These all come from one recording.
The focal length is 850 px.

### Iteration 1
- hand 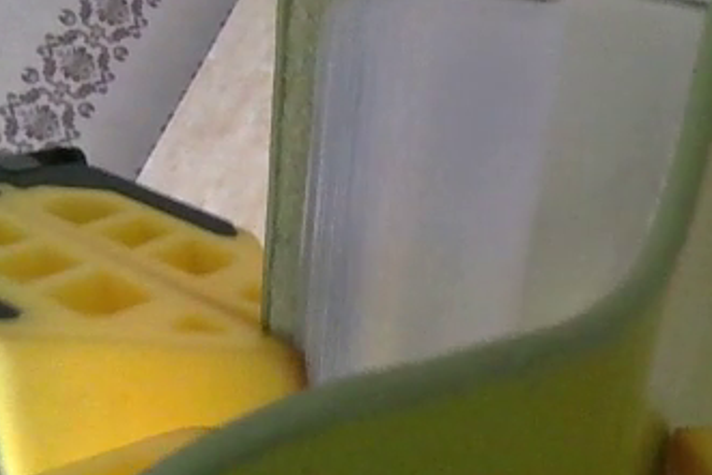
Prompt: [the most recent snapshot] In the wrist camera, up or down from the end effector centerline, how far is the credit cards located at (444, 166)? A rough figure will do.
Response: up: 3 cm


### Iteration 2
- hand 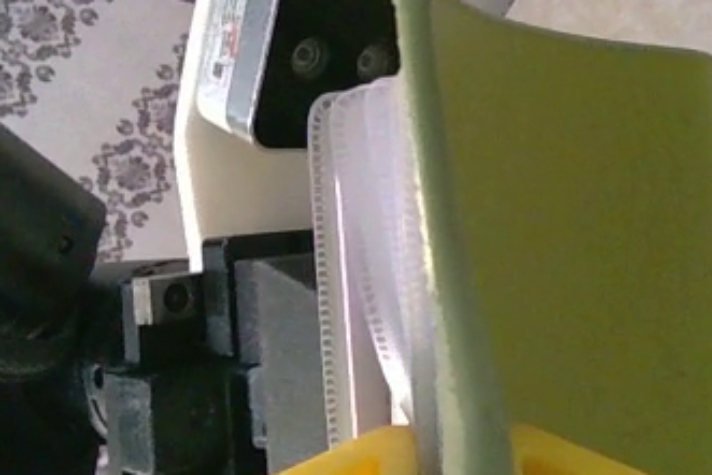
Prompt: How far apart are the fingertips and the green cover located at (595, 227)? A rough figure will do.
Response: 4 cm

